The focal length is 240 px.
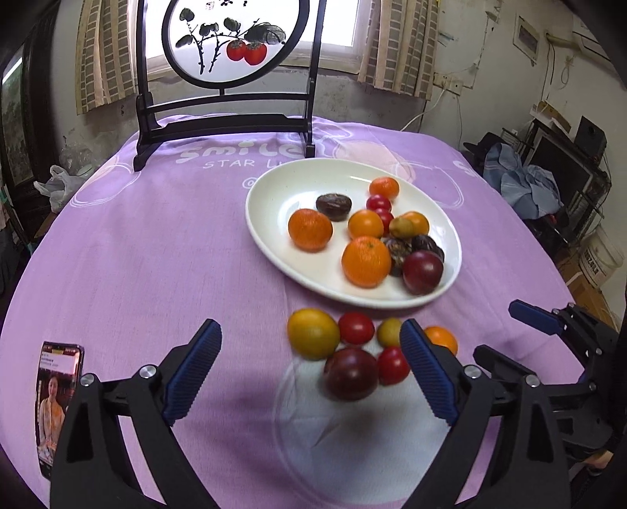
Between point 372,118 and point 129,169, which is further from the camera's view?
point 372,118

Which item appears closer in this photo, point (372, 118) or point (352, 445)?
point (352, 445)

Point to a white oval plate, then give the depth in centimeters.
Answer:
[274,196], 28.7 centimeters

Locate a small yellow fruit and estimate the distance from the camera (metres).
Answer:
(389, 332), 0.177 metres

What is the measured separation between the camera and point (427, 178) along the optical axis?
39.7 centimetres

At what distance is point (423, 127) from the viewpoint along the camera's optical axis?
0.99m

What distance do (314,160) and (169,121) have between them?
1.453ft

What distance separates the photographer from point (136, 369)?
0.14 metres

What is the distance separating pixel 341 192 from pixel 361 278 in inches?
6.47

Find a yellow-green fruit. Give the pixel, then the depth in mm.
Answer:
(312, 333), 162 mm

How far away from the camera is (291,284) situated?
220 mm

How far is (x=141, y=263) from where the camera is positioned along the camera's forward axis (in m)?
0.21

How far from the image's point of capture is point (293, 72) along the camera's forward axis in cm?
79.6

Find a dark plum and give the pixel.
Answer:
(351, 374)

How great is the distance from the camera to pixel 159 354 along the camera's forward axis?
6.23 inches

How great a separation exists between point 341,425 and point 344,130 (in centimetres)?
55.5

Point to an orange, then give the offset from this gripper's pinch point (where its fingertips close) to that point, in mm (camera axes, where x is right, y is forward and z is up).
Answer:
[443, 339], offset (108, 34, -31)

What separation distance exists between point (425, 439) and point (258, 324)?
0.17 m

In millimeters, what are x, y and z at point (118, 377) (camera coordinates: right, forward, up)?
(-159, 135, -100)

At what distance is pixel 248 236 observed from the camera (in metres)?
0.26

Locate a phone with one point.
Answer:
(55, 399)

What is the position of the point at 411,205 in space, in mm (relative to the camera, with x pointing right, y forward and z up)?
(146, 320, 75)

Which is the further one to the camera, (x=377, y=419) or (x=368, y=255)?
(x=368, y=255)
